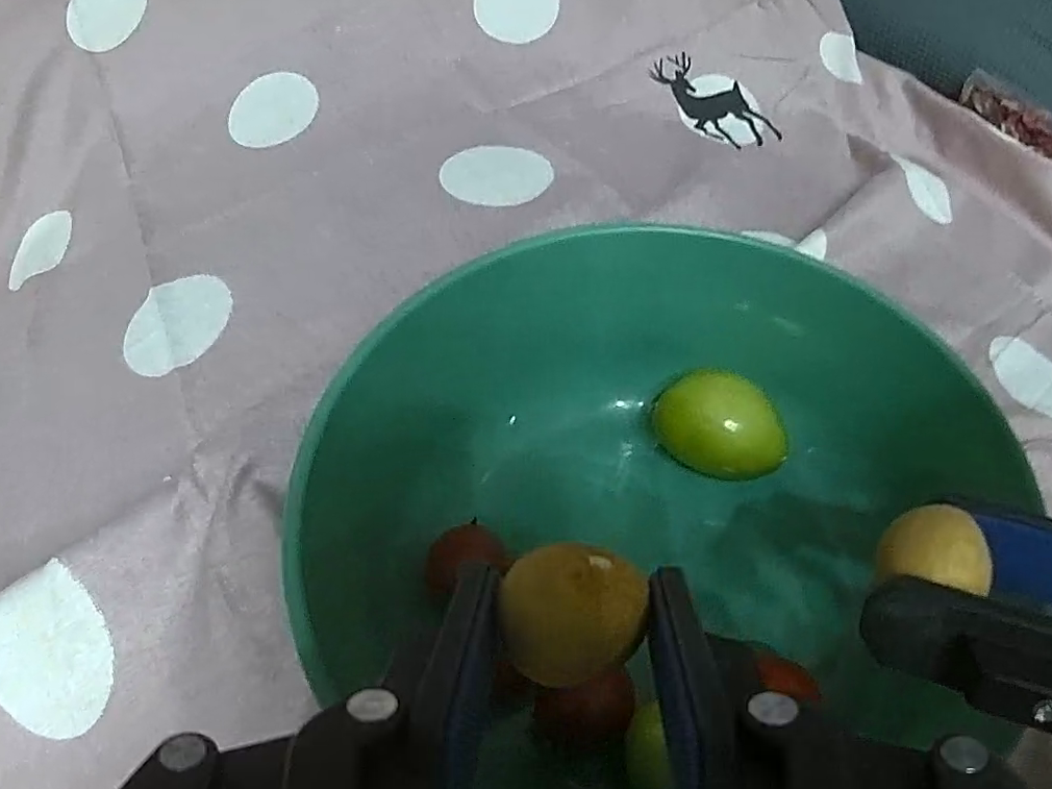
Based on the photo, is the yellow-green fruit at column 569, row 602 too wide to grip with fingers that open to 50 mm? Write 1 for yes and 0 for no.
0

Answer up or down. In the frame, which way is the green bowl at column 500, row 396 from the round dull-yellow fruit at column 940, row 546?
Up

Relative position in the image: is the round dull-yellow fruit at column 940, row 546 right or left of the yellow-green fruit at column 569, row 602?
Right

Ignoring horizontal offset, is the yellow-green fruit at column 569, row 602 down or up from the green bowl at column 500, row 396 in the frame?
Down

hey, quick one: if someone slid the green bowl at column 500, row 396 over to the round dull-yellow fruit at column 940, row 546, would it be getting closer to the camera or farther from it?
Closer

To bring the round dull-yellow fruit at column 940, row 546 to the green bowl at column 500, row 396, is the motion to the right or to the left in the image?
Left

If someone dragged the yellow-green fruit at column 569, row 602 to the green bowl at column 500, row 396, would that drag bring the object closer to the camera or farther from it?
Farther

